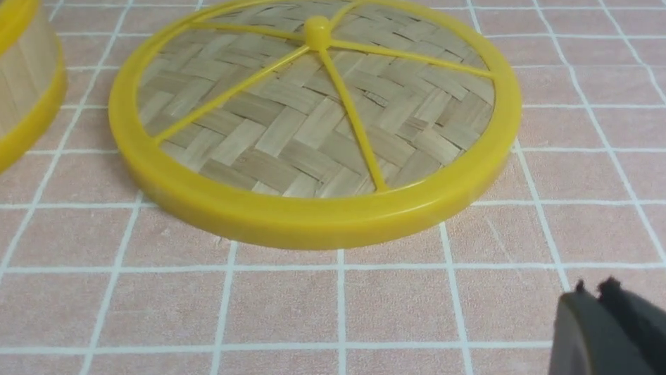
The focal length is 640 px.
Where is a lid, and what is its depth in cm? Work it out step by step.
Position in the image: (322, 101)
Edge pixels: (111, 120), (518, 120)
Size in pixels = 518 - 111 = 407 px
Real size ≈ 20.8 cm
Depth = focal length * real size / size in pixels = 640 * 20.8 / 407 = 32.7 cm
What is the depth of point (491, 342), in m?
0.26
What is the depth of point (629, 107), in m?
0.37
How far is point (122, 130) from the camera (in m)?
0.32
